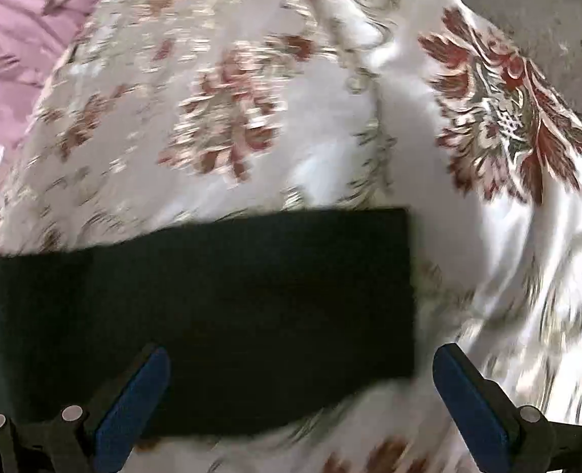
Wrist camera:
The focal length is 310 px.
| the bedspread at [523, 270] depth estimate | 0.148 meters |
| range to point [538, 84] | 0.168 meters |
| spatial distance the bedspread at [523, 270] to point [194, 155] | 0.251 meters |
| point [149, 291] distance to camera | 0.214 meters |
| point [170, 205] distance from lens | 0.236 meters |
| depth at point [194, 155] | 0.240 meters |
